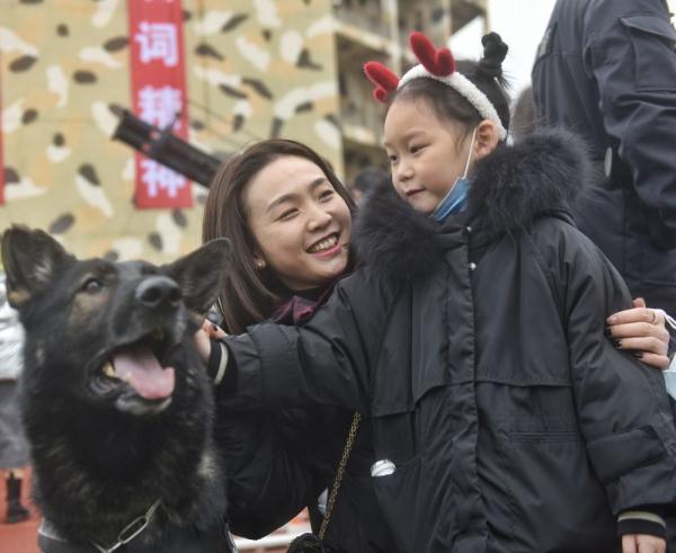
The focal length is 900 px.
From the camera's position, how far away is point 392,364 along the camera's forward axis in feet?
8.60

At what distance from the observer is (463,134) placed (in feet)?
9.47

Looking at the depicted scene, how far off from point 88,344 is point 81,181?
14549 mm

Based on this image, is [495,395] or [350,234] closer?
[495,395]

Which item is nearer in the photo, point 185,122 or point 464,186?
point 464,186

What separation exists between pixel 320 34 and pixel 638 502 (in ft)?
54.8

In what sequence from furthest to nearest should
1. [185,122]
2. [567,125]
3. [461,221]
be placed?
[185,122], [567,125], [461,221]

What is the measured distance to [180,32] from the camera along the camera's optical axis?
663 inches

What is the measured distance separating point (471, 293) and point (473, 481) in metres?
0.52

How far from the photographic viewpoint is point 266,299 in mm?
3160

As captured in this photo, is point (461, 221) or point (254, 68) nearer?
point (461, 221)

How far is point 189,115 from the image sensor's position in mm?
16750

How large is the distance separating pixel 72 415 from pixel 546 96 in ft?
6.68

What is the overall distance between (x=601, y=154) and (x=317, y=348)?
130 centimetres

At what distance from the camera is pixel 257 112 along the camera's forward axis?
17.4 meters

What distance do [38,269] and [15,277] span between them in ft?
0.23

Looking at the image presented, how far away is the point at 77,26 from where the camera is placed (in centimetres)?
1653

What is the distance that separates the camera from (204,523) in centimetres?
247

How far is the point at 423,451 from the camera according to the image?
8.14 ft

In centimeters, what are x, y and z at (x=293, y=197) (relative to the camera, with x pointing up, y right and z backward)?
(28, -16, -321)

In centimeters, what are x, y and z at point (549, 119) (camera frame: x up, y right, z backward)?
(57, 77, -330)

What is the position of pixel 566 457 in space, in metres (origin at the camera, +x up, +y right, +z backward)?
(-0.47, 0.60, -2.35)

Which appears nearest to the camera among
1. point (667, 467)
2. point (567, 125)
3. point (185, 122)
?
point (667, 467)
